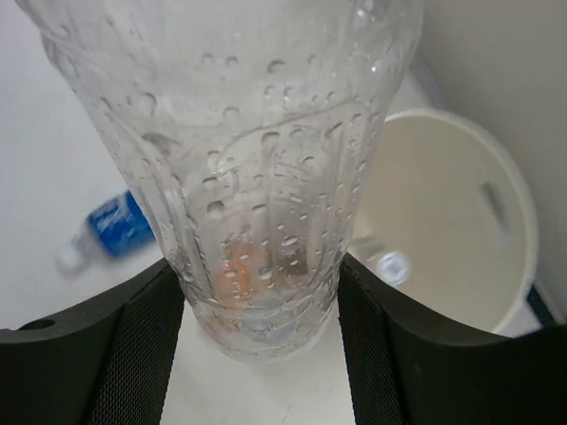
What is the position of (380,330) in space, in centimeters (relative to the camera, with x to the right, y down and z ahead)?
(2.2, 2.7, 8.5)

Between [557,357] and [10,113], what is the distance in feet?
1.824

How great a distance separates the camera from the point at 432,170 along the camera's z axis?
37.2 centimetres

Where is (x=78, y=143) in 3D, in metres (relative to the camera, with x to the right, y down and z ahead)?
(-0.255, -0.086, 0.457)

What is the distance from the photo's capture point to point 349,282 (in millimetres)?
123

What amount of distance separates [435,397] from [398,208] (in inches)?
14.45

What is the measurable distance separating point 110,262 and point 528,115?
1.976 ft

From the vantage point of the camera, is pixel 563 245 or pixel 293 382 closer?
pixel 293 382

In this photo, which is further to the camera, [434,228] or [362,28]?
[434,228]

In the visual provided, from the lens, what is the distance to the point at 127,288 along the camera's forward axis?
10.3 cm

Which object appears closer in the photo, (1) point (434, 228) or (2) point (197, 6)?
(2) point (197, 6)

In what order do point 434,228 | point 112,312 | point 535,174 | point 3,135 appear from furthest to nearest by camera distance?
point 535,174, point 3,135, point 434,228, point 112,312

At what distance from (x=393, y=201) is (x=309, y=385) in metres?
0.269

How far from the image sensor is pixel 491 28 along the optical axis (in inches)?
20.28

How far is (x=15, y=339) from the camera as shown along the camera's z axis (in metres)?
0.061

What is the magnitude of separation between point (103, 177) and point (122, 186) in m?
0.025

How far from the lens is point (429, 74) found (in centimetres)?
61.8

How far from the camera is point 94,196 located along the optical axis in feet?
1.488

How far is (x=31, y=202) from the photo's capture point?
43.4cm

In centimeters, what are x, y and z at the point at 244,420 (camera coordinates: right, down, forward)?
(-5.0, 26.2, 46.1)

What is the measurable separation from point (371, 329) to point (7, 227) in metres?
0.477

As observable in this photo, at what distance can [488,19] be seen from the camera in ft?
1.683

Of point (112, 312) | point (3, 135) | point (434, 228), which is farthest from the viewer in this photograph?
point (3, 135)
